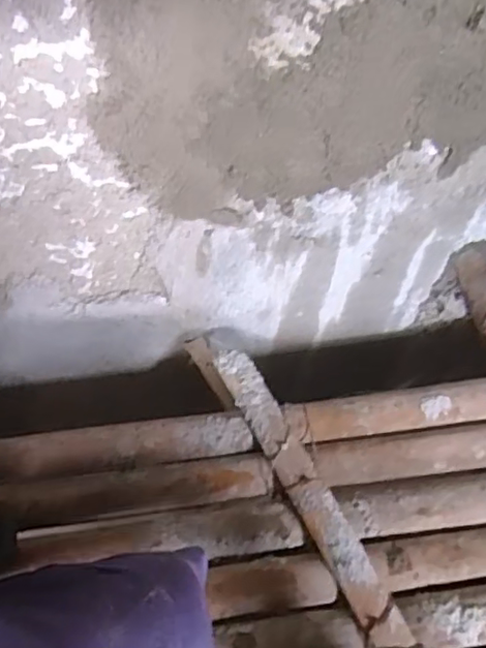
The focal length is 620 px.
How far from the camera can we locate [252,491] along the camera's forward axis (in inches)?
29.54

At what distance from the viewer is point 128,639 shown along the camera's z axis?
406 mm

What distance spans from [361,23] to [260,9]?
0.274 feet

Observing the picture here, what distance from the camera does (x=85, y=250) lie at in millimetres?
693

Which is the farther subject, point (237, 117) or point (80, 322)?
point (80, 322)

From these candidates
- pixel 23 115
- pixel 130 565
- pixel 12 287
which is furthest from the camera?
pixel 12 287

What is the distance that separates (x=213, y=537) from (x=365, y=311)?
36.4 cm

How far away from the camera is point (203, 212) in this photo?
63.7 centimetres

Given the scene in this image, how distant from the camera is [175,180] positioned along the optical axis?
594 millimetres

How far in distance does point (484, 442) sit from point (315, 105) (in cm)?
44.4

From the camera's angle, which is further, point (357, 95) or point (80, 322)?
point (80, 322)

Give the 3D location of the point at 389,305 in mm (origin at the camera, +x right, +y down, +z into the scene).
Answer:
(200, -27, 860)

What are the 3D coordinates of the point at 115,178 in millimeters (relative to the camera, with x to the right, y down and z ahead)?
(-126, -144, 594)

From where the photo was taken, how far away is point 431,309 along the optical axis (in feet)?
3.044

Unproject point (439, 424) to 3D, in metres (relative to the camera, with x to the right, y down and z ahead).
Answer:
(0.236, 0.118, 0.769)

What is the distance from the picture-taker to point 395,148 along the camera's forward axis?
23.10 inches

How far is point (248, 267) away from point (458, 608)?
41.9 cm

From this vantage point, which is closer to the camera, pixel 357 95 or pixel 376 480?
pixel 357 95

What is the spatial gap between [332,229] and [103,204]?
0.254 meters

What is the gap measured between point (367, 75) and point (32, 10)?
0.275 metres

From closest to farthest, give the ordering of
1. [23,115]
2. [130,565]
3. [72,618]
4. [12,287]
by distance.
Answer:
[72,618] < [130,565] < [23,115] < [12,287]

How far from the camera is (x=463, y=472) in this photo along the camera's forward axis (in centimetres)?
75.6

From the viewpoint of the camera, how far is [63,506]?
0.740 meters
